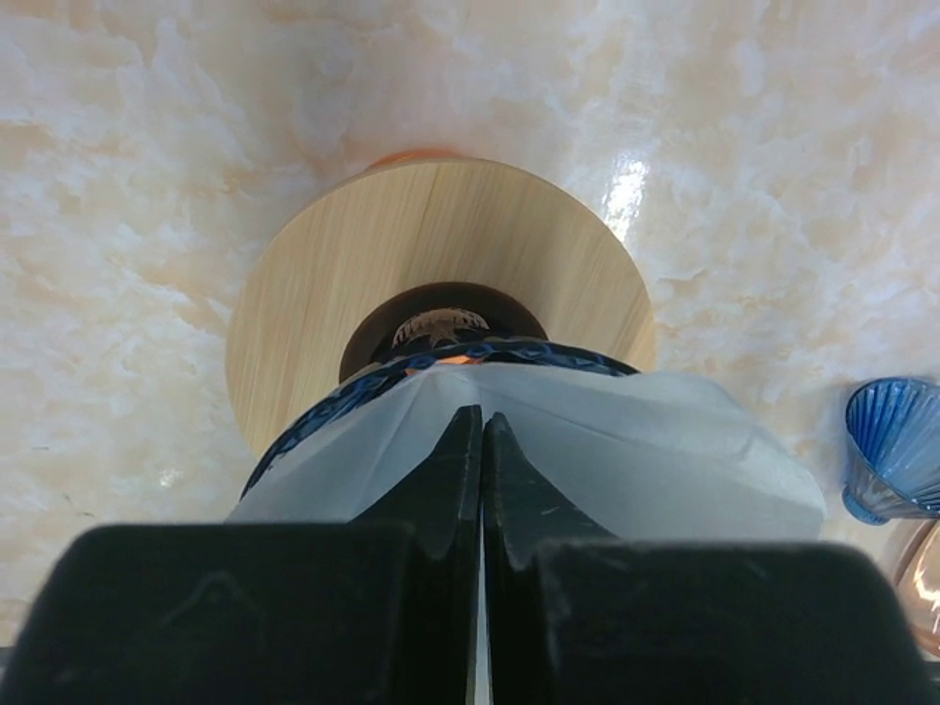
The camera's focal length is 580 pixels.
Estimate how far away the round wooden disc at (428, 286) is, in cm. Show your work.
True size ≈ 10.2 cm
Opposite edges: (230, 330), (620, 245)
Size in the image = √((620 - 230)² + (330 - 245)²) = 399 px
Distance = focal length · true size / size in the image = 580 · 10.2 / 399 = 14.8 cm
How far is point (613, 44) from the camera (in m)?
0.255
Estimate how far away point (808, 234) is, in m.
0.309
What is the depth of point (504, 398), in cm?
12.6
